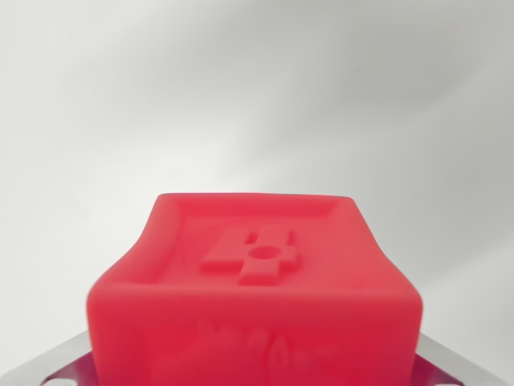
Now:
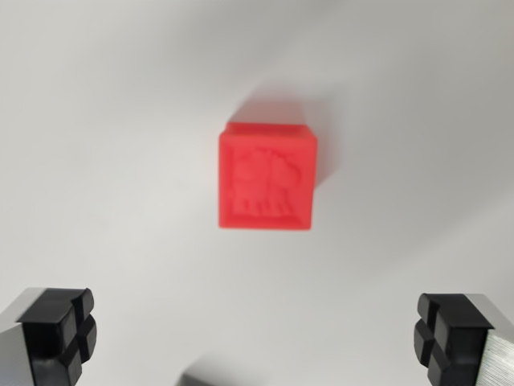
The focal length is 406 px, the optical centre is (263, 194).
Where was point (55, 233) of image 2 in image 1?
[25, 216]
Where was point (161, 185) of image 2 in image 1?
[149, 170]
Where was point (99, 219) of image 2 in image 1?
[76, 204]
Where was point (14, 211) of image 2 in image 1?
out of view
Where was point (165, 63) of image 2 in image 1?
[163, 31]
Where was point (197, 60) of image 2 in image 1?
[199, 31]
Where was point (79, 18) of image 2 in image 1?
out of view
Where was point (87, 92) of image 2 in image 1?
[72, 58]
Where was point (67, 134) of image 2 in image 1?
[46, 104]
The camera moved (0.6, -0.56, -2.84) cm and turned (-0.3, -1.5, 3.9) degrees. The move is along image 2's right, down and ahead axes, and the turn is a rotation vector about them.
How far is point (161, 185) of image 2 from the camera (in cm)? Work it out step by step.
Same point in image 1: (149, 170)
Lens distortion: small
Corrected for the turn = (149, 170) rotated by (0.3, 1.5, -3.9) degrees = (159, 175)
Parallax in y = 175 - 185 = -10 px
Pixels from centre = 175 - 194 = -19 px
Depth = (focal length · move down - pixels from centre · move ahead) / parallax = (406 · (-0.56) - (-19) · (-2.84)) / (-10) = (-227.36 - 53.96) / (-10) = -281.32 / (-10) = 28.1 cm
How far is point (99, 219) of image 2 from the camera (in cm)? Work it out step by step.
Same point in image 1: (76, 204)
Lens distortion: small
Corrected for the turn = (76, 204) rotated by (0.3, 1.5, -3.9) degrees = (90, 214)
Parallax in x = 90 - 99 = -9 px, too small to triangulate
Depth ≈ 28.7 cm
